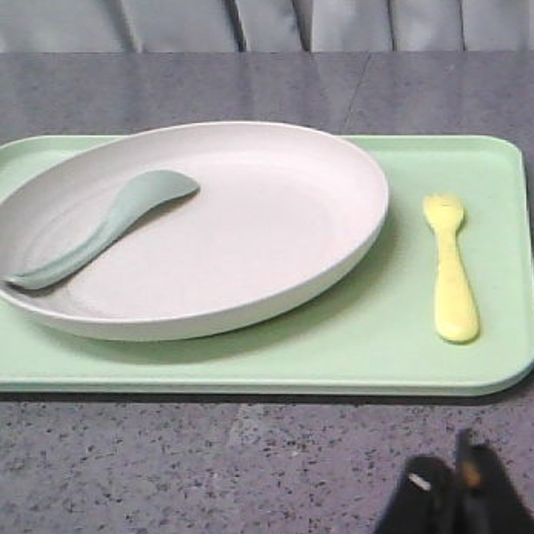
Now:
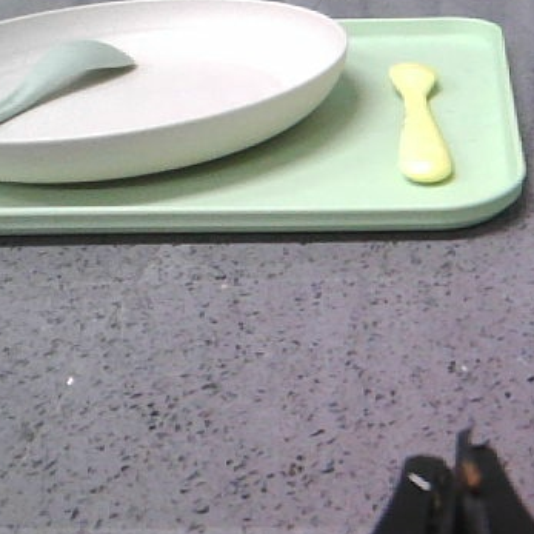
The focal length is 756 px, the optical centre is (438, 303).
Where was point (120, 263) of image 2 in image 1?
[208, 425]
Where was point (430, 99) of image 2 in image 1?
[458, 235]
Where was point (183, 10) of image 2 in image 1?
[240, 132]
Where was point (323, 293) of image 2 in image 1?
[375, 463]
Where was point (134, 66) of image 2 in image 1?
[199, 190]
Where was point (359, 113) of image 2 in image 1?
[397, 248]
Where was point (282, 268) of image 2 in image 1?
[340, 434]
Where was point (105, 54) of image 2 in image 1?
[176, 184]
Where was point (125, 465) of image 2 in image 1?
out of view
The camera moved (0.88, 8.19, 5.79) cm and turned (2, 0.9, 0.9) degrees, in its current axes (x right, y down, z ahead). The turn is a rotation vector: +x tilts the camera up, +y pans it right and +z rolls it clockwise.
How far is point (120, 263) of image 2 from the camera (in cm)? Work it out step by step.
Same point in image 1: (208, 425)
Lens distortion: small
Without the rotation = (208, 425) rotated by (-2, -0.9, -0.9) degrees = (196, 457)
Parallax in y = 457 - 263 = 194 px
Pixels from centre = 457 - 303 = 154 px
Depth = (focal length * move down - pixels from centre * move ahead) / parallax = (756 * 8.19 - 154 * 5.79) / 194 = (6191.64 - 891.66) / 194 = 5299.98 / 194 = 27.3 cm
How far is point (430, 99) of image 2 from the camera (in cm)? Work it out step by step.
Same point in image 1: (458, 235)
Lens distortion: small
Without the rotation = (458, 235) rotated by (-2, -0.9, -0.9) degrees = (445, 261)
Parallax in y = 261 - 99 = 162 px
Pixels from centre = 261 - 303 = -42 px
Depth = (focal length * move down - pixels from centre * move ahead) / parallax = (756 * 8.19 - (-42) * 5.79) / 162 = (6191.64 - (-243.18)) / 162 = 6434.82 / 162 = 39.7 cm
